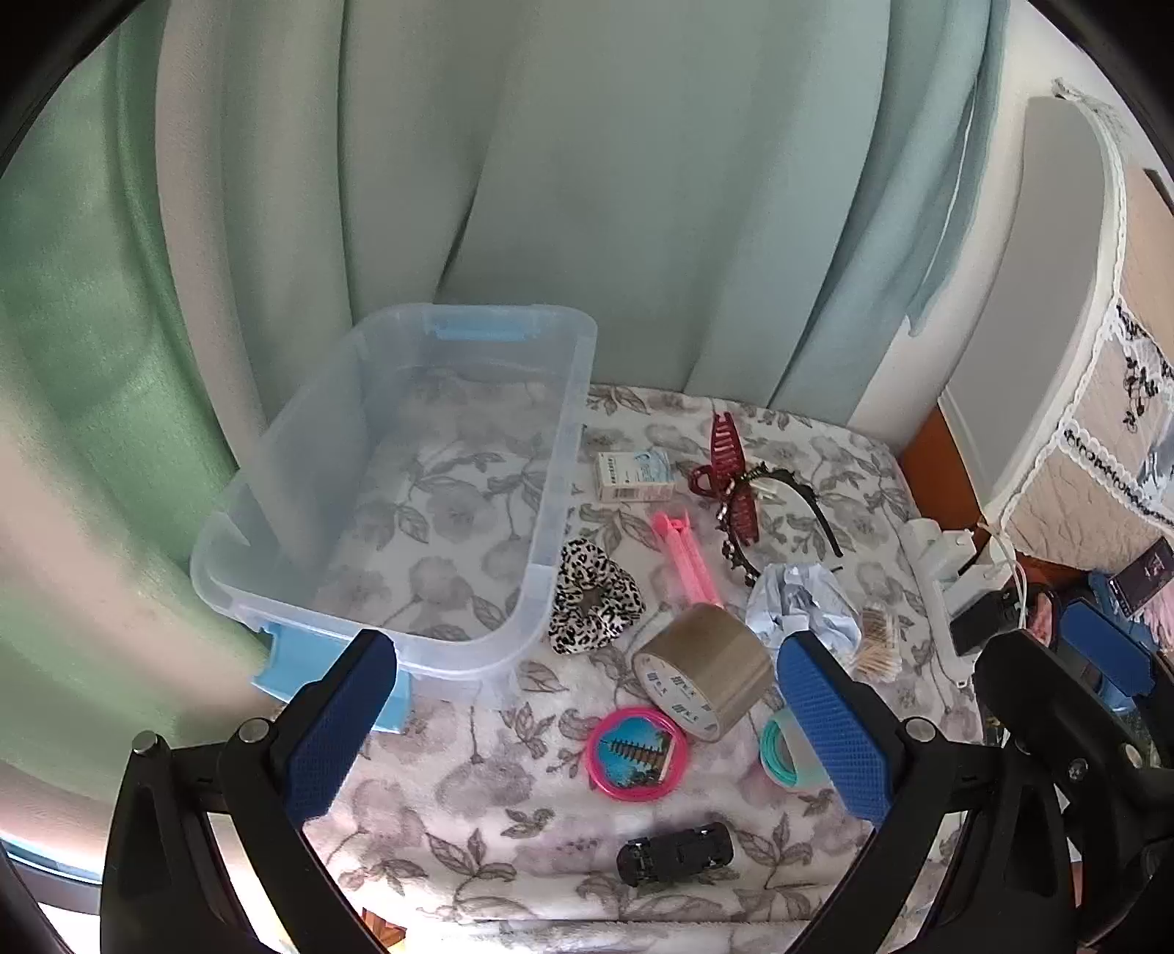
Operator: Between the black toy car at (676, 856) and the tape roll at (709, 672), how far is it (centimeters)? Just the number.
Robot: 12.5
Operator: If I drew a straight line from the small box at (632, 478) to the floral cloth at (478, 808), how long would it be (centimeters)? Just the number.
Robot: 30.6
Operator: How wide must the gripper open to fit around the small box at (632, 478) (centimeters)? Just the number.
Robot: 7.4
Operator: Measure the leopard scrunchie at (595, 599) to the pink clip at (687, 558), straight line. (in centimeters) Just the number.
Robot: 8.5
